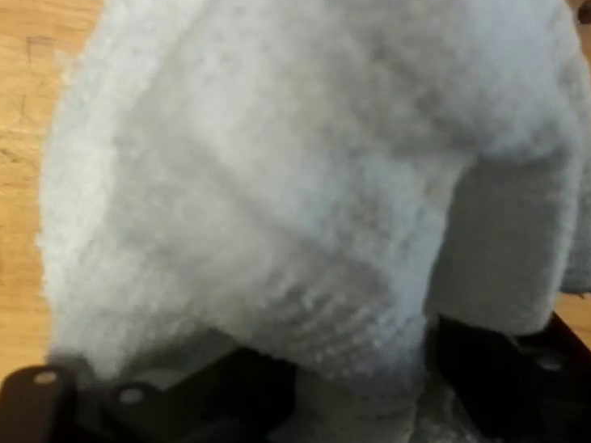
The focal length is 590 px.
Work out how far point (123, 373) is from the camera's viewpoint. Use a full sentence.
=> Point (123, 373) appears at a camera distance of 12.7 centimeters.
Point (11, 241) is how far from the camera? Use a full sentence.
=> From where the picture was taken, point (11, 241) is about 26.7 centimeters away.
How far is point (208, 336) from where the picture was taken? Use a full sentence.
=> In this image, the depth of point (208, 336) is roughly 12.6 centimeters.
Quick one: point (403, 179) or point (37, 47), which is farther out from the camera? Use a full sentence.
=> Checking point (37, 47) against point (403, 179), the farther from the camera turns out to be point (37, 47).
